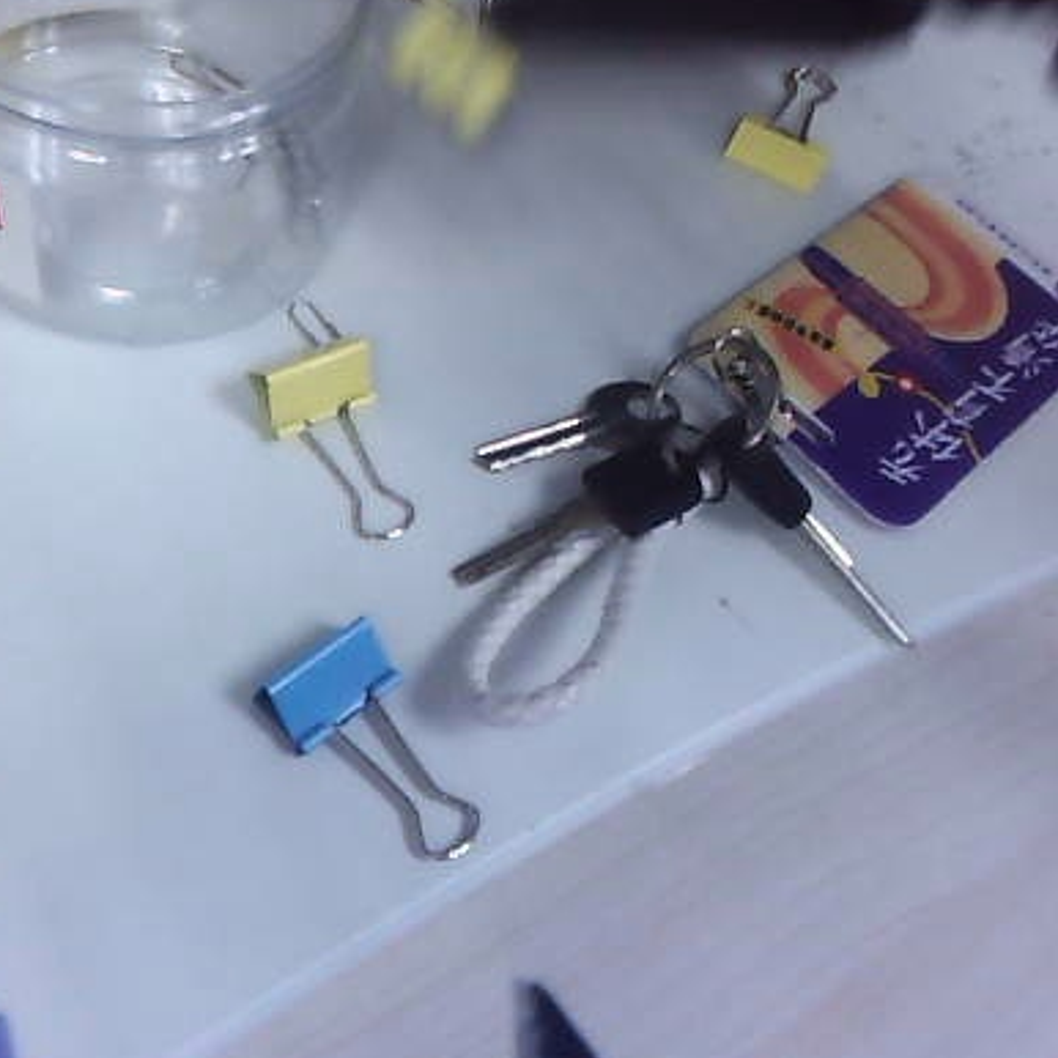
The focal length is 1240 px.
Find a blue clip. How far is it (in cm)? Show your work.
Location: (343, 678)
Edges: (308, 652), (452, 859)
Apparent size = sqrt((452 - 308)^2 + (859 - 652)^2) = 252 px
Real size: about 4.8 cm
Distance from the camera = focal length * real size / apparent size = 1240 * 4.8 / 252 = 23.6 cm
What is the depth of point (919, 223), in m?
0.34
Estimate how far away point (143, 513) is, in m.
0.26
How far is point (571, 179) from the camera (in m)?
0.33
